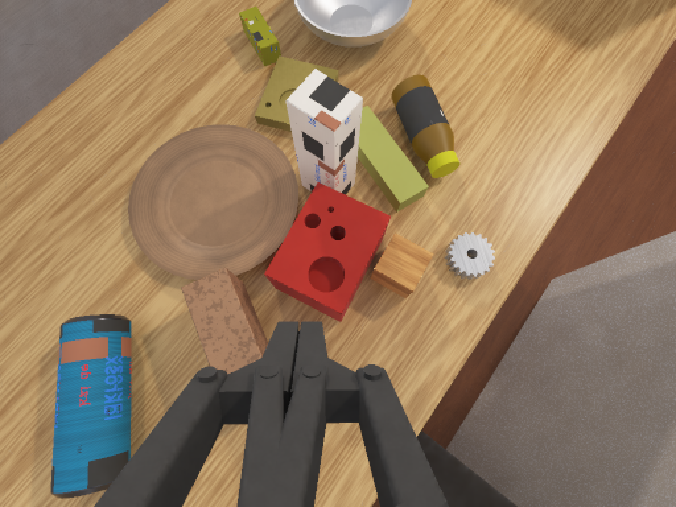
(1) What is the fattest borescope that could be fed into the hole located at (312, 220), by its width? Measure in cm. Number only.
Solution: 1.4
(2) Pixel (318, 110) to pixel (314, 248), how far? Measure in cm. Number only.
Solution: 11.0
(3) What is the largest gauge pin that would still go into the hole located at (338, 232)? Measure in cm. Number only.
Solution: 1.3
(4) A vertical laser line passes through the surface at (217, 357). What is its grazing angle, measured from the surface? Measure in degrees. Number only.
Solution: 90
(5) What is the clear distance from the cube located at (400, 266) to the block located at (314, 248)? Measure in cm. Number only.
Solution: 0.6
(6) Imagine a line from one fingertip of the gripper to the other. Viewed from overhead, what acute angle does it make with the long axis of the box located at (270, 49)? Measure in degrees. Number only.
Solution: 62
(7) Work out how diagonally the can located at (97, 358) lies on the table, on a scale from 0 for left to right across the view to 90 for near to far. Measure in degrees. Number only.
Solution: 82
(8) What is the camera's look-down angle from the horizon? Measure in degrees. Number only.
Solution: 74
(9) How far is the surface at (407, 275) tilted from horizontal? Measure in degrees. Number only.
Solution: 0
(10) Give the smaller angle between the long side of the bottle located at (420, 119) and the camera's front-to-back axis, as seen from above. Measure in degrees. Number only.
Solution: 19
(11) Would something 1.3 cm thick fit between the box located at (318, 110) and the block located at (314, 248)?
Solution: No.
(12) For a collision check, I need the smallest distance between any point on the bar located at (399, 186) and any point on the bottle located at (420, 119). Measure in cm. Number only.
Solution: 1.2
